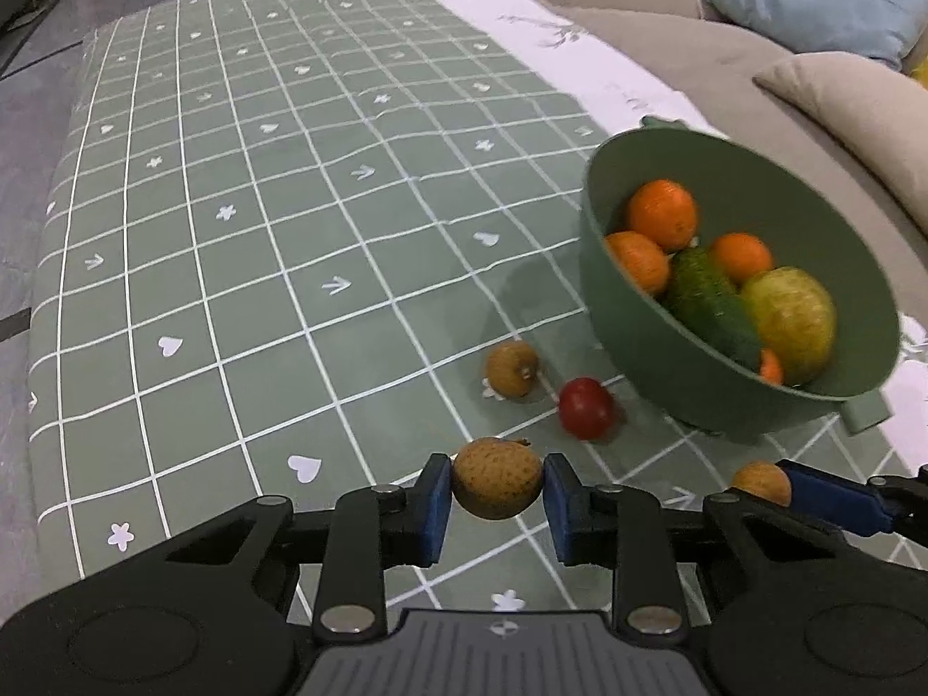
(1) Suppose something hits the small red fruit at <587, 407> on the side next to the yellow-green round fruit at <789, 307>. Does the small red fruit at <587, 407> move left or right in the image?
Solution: Left
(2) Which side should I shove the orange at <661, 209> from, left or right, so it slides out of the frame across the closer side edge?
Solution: Left
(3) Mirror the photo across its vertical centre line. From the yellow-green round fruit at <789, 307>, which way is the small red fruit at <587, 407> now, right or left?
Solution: Right
